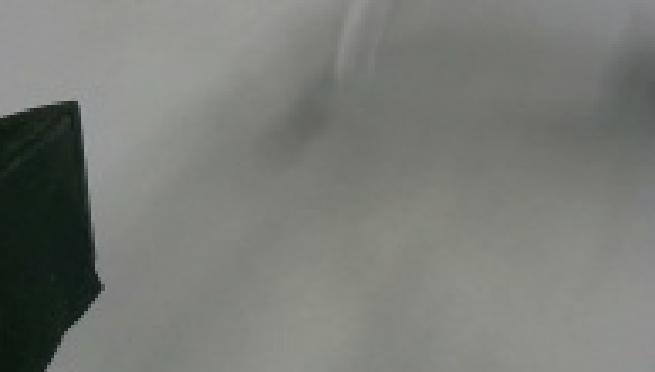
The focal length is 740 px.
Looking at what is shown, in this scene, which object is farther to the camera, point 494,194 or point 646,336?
point 494,194

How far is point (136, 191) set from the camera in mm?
259

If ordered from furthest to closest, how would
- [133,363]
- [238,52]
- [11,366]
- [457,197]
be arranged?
[238,52], [457,197], [133,363], [11,366]

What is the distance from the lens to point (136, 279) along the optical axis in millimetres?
240

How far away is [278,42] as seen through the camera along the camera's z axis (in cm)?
31.2

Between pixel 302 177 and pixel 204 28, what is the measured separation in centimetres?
8.7

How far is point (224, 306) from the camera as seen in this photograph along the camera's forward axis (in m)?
0.237

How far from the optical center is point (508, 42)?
32.8 centimetres

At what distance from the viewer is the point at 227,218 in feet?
0.841

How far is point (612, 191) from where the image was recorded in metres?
0.282

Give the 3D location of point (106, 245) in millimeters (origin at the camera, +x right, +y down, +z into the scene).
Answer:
(-72, 19, 246)

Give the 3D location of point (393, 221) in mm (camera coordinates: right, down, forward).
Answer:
(24, 12, 263)

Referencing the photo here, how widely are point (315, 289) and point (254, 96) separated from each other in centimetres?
8.7

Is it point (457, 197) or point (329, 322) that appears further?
point (457, 197)

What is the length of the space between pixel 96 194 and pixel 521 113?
17.0 centimetres

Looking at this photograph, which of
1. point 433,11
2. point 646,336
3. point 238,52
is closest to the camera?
point 646,336

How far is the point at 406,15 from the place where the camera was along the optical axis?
1.087 ft

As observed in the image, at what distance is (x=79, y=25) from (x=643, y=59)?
0.825 ft

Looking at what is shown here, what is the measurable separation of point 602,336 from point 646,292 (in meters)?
0.027

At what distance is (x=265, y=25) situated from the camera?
317 millimetres

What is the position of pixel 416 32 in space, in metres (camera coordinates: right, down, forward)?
(0.041, -0.070, 0.326)

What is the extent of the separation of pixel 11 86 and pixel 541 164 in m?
0.206

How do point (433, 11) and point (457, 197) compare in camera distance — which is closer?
point (457, 197)
